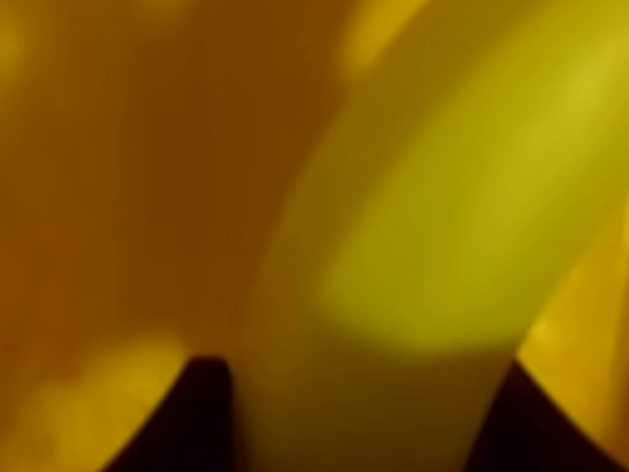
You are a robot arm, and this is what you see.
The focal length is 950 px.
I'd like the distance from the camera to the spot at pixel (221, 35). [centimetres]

18.0 centimetres.

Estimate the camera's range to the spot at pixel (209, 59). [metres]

0.181 metres.

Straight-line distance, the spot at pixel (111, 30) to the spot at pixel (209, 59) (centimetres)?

2.0 centimetres.

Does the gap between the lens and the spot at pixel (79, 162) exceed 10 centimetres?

Yes.

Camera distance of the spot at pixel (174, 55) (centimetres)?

18.1 centimetres.

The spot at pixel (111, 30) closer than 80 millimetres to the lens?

No.

